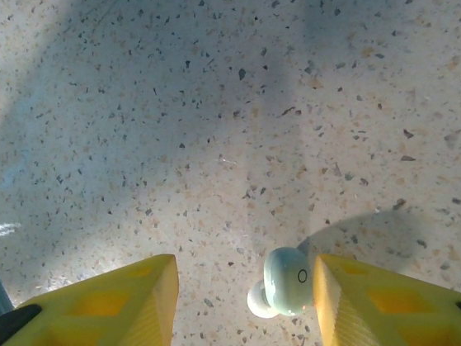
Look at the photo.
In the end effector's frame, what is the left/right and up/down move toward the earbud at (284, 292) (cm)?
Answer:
Right: 1.2 cm, down: 1.2 cm.
